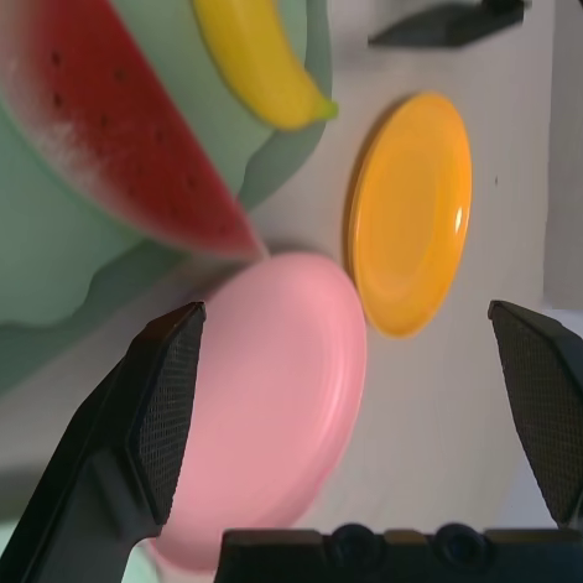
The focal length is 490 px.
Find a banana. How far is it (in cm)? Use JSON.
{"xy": [241, 26], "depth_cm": 21.3}
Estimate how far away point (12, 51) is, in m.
0.150
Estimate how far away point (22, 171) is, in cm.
17.3
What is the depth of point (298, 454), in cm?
33.3
